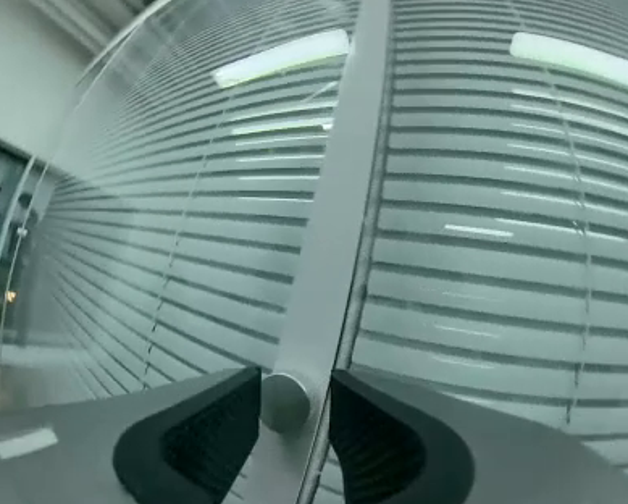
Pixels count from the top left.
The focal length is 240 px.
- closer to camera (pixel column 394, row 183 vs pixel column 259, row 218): Pixel column 394, row 183
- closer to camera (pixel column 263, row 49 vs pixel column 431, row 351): Pixel column 431, row 351
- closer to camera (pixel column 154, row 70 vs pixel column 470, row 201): Pixel column 470, row 201
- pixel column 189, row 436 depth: 59 mm
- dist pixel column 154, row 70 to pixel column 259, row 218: 570 mm
